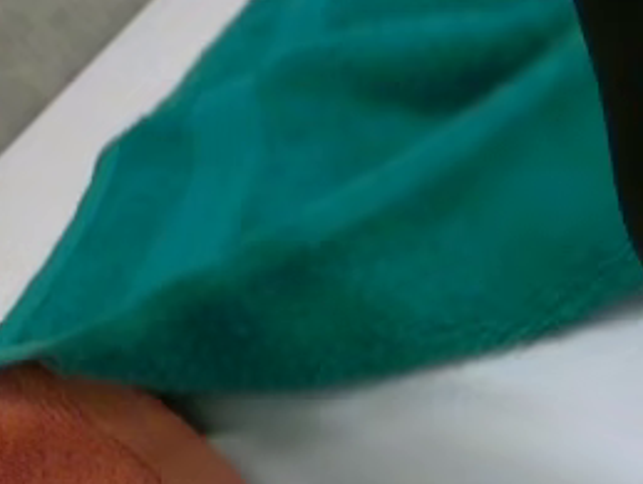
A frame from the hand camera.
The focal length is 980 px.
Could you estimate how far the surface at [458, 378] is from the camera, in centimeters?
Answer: 22.0 centimeters
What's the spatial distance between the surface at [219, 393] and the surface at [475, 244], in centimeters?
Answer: 7.5 centimeters
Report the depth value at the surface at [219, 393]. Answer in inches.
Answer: 10.0 inches
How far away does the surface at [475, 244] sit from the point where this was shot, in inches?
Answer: 9.3 inches
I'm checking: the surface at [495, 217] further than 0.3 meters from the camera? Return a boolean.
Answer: False
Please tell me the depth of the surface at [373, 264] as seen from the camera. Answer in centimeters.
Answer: 24.4 centimeters
